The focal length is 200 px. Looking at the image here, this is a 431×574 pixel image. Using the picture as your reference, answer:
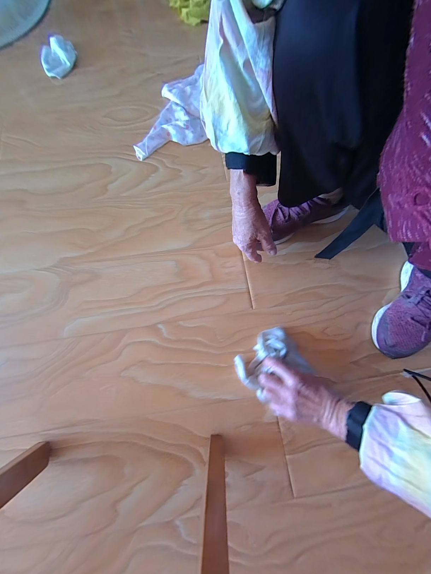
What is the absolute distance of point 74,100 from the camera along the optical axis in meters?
0.615

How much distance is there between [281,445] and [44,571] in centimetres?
43.9

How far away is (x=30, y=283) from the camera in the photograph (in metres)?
0.457

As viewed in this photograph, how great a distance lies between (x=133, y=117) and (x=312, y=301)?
717mm

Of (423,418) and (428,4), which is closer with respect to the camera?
(428,4)

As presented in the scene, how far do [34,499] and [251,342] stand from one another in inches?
18.44

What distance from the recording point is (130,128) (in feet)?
1.916

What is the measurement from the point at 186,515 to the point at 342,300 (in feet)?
1.641

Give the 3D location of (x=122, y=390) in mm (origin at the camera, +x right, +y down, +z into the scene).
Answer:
(-182, 204, 396)

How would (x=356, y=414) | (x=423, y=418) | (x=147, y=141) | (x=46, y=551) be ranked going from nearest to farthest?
1. (x=423, y=418)
2. (x=356, y=414)
3. (x=46, y=551)
4. (x=147, y=141)

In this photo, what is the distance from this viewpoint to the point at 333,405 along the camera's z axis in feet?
1.006

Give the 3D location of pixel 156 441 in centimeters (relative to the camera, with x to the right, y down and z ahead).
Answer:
(-11.0, 28.7, 37.4)

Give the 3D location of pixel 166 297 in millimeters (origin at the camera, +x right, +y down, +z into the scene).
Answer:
(-107, 24, 444)

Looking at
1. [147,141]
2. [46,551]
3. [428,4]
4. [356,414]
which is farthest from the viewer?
[147,141]

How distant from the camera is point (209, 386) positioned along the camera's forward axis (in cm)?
39.8

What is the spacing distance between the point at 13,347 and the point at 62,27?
1.108 metres

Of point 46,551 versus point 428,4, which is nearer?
point 428,4

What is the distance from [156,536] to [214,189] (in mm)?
707

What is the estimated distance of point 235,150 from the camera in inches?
9.59

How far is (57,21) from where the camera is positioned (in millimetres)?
729

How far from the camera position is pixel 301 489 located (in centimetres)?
35.6

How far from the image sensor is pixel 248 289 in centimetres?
44.8

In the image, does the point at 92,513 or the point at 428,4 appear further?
the point at 92,513
